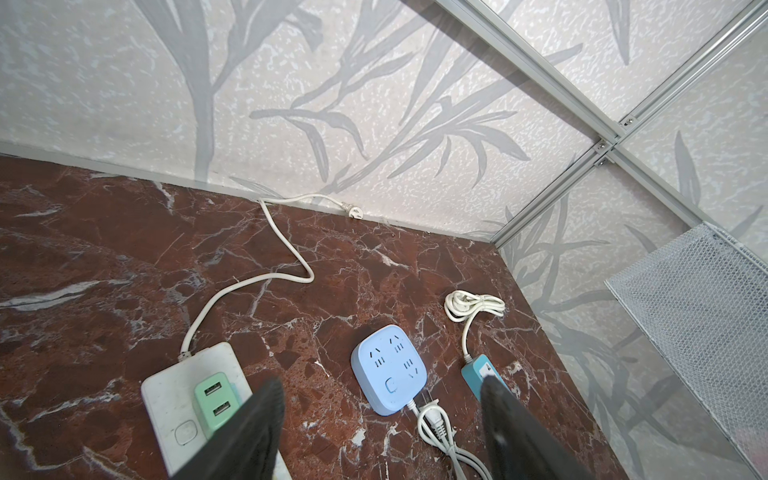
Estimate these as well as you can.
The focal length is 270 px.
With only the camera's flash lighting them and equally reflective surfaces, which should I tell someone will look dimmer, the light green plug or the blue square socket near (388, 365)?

The blue square socket

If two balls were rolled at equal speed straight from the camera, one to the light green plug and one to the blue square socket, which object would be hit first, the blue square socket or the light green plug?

The light green plug

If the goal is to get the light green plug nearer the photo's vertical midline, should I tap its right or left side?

Left

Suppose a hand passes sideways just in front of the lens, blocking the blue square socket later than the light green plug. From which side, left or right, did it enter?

Left

